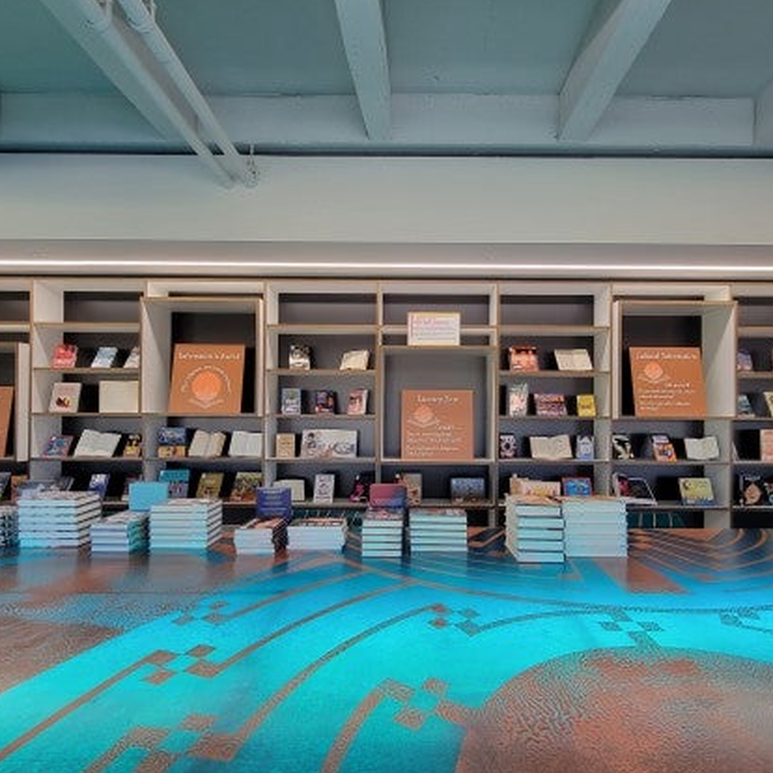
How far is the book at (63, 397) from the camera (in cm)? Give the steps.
Edge pixels: (50, 398), (80, 398)
Real size ≈ 27.0 cm
Size in the image = 80 - 50 = 30 px
Focal length ≈ 530 px
Distance from the camera = focal length × real size / size in the image = 530 × 27.0 / 30 = 477.0 cm
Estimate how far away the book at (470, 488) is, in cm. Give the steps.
Edge pixels: (449, 489), (486, 489)
Real size ≈ 32.4 cm
Size in the image = 486 - 449 = 37 px
Distance from the camera = focal length × real size / size in the image = 530 × 32.4 / 37 = 464.1 cm
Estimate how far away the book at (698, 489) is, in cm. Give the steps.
Edge pixels: (679, 491), (713, 491)
Real size ≈ 30.2 cm
Size in the image = 713 - 679 = 34 px
Distance from the camera = focal length × real size / size in the image = 530 × 30.2 / 34 = 470.8 cm
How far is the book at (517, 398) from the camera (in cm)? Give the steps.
Edge pixels: (517, 383), (517, 416)
Real size ≈ 29.2 cm
Size in the image = 416 - 383 = 33 px
Distance from the camera = focal length × real size / size in the image = 530 × 29.2 / 33 = 469.0 cm
